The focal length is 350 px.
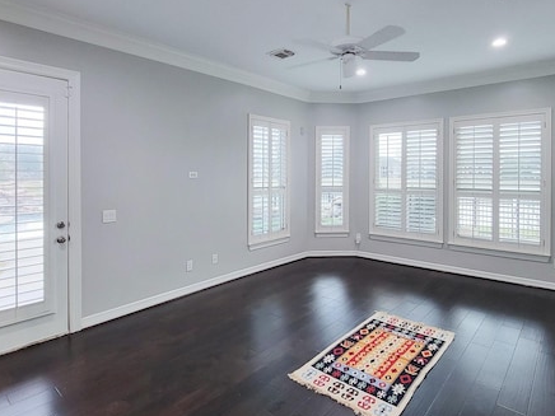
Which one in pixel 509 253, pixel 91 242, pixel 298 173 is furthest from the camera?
pixel 298 173

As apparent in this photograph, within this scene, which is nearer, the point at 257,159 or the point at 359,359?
the point at 359,359

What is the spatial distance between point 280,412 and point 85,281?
2.27 metres

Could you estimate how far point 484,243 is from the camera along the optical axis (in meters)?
4.83

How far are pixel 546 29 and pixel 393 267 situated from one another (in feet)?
11.8

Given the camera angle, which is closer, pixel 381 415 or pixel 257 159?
pixel 381 415

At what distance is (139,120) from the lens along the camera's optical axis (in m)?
3.72

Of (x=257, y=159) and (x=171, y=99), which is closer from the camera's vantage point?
(x=171, y=99)

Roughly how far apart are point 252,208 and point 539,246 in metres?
3.80

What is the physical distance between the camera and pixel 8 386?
266cm

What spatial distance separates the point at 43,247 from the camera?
3182 millimetres

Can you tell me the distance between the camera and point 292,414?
7.49 feet

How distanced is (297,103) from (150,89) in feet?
8.43

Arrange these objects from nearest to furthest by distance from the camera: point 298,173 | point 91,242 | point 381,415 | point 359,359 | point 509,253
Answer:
1. point 381,415
2. point 359,359
3. point 91,242
4. point 509,253
5. point 298,173

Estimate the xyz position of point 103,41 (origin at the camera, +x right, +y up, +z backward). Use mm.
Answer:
(-1707, 1654, -3373)

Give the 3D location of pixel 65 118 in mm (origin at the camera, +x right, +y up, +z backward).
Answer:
(-1927, 827, -3203)

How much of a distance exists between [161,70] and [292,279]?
3.12 m

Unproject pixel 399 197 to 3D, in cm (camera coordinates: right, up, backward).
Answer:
(198, 19, -559)

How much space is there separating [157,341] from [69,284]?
986mm

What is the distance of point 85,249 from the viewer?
346 cm

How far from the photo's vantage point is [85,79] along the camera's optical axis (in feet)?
10.9

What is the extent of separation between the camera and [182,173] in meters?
4.18

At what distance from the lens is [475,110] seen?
4716 millimetres
